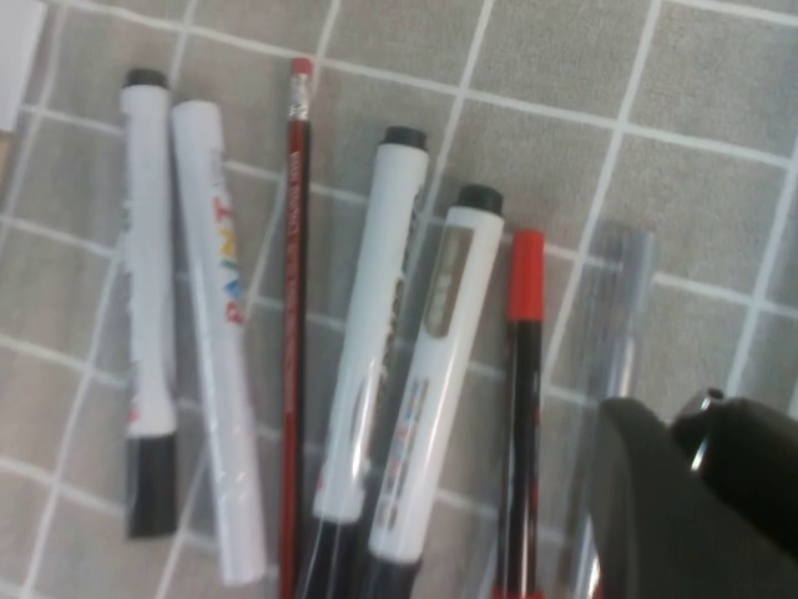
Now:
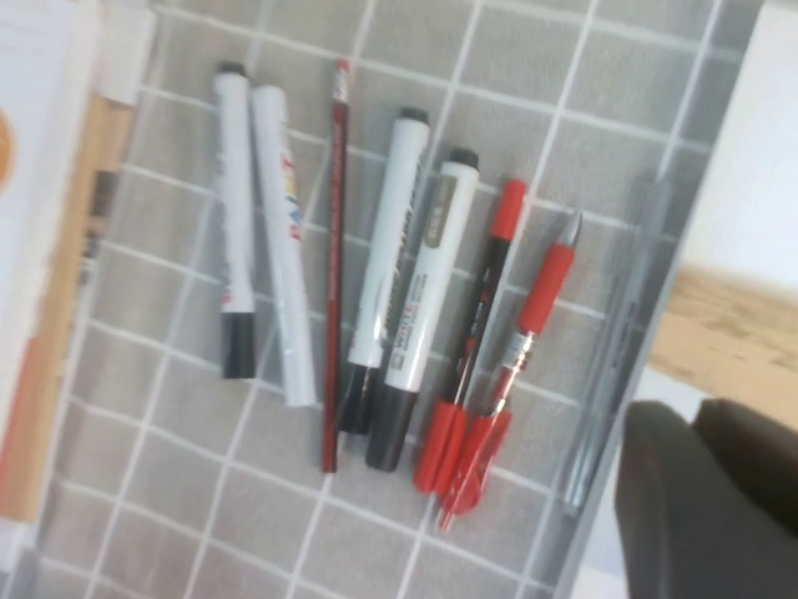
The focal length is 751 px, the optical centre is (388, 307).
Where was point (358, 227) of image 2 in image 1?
[328, 302]
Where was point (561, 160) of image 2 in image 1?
[628, 198]
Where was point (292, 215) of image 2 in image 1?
[230, 287]
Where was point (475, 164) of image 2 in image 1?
[498, 208]
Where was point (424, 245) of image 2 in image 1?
[424, 332]
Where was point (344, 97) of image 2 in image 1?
[305, 114]
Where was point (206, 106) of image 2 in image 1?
[111, 131]
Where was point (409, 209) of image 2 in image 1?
[401, 276]
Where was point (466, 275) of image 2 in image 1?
[491, 372]
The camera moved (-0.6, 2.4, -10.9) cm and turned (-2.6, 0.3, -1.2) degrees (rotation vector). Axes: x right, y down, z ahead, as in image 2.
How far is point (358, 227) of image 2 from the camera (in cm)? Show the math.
Same point in image 1: (328, 302)
Lens distortion: small
Corrected for the turn = (328, 302) rotated by (2.6, -0.3, 1.2) degrees = (324, 267)
Shift in y = 267 − 227 = 40 px
Pixels from centre = 267 − 307 = -40 px
Depth = (focal length × move down − pixels from centre × move ahead) ÷ shift = (751 × 2.4 − (-40) × (-10.9)) ÷ 40 = (1802.4 − 436) ÷ 40 = 1366.4 ÷ 40 = 34.2 cm
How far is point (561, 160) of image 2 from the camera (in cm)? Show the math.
Same point in image 1: (628, 198)
Lens distortion: small
Corrected for the turn = (628, 198) rotated by (2.6, -0.3, 1.2) degrees = (628, 168)
Shift in x = 628 − 561 = 67 px
Pixels from centre = 628 − 388 = 240 px
Depth = (focal length × move right − pixels from centre × move ahead) ÷ shift = (751 × (-0.6) − 240 × (-10.9)) ÷ 67 = (-450.6 − (-2616)) ÷ 67 = 2165.4 ÷ 67 = 32.3 cm
